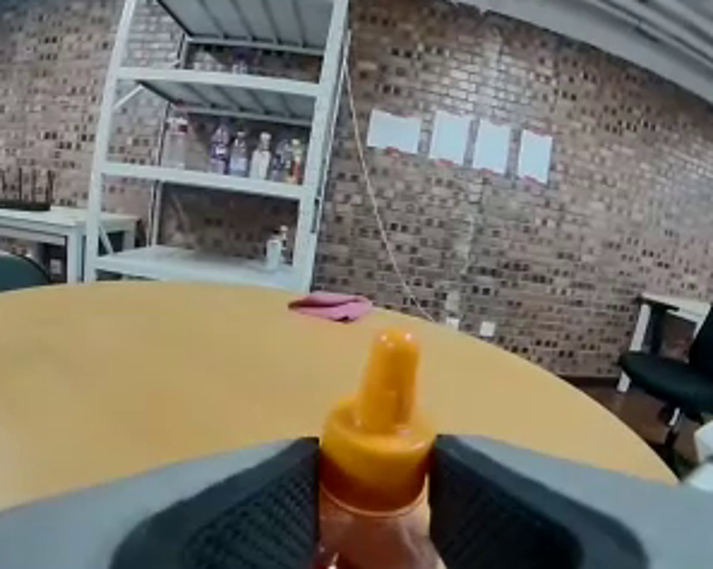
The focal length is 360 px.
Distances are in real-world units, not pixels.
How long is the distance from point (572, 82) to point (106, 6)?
120.94 inches

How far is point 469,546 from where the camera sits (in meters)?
0.084

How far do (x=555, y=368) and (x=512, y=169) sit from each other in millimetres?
1407

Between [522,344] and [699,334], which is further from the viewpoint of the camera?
[522,344]

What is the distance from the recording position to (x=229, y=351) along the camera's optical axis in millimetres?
495

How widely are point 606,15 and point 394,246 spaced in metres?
2.232

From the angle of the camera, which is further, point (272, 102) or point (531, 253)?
point (531, 253)

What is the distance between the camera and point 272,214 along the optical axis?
202.4cm

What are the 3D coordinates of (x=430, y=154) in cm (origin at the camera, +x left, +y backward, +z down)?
(-42.6, -198.4, -74.9)

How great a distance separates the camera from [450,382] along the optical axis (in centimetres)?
49.9

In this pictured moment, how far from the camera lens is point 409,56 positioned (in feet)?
6.114

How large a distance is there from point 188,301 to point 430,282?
164.9cm

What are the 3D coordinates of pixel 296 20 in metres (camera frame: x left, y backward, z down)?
(0.304, -1.500, -1.271)

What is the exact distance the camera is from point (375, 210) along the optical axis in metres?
2.023

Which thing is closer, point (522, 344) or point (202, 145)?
point (202, 145)

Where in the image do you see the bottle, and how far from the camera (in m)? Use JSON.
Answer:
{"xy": [373, 524], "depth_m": 0.092}

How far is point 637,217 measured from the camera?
6.955 feet

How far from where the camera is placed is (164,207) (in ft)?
6.570
